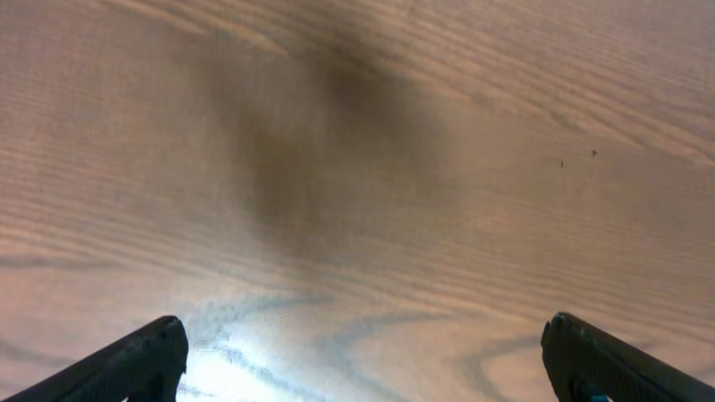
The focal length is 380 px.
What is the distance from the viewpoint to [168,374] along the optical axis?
3.50 inches

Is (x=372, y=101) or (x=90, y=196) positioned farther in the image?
(x=372, y=101)

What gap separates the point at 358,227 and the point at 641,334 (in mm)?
276

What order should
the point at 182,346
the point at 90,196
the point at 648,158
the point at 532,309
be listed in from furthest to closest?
the point at 648,158
the point at 532,309
the point at 90,196
the point at 182,346

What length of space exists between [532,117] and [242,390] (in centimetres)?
32.5

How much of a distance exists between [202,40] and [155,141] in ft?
0.282

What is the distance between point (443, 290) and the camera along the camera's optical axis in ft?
0.993

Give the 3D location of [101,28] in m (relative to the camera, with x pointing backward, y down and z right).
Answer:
(-0.280, -0.126, -0.187)

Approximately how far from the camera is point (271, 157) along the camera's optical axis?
0.954 feet

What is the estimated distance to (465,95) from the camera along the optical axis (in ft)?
1.079

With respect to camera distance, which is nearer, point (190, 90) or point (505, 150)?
point (190, 90)

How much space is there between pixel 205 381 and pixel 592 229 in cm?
33.9

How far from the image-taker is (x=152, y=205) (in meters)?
0.271

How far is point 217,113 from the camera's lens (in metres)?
0.288

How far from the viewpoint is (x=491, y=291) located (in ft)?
1.018

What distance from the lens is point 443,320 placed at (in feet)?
0.983

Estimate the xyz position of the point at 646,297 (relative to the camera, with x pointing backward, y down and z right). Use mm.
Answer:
(-338, 88, 264)

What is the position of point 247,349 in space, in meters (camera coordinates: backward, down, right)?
(-0.270, 0.105, -0.077)

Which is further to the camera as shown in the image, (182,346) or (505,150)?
(505,150)

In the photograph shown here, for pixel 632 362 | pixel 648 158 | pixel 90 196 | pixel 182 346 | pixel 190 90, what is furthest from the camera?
pixel 648 158

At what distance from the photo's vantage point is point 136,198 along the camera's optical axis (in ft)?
0.883

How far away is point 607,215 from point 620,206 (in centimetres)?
1.7

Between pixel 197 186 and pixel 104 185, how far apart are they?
0.199 ft
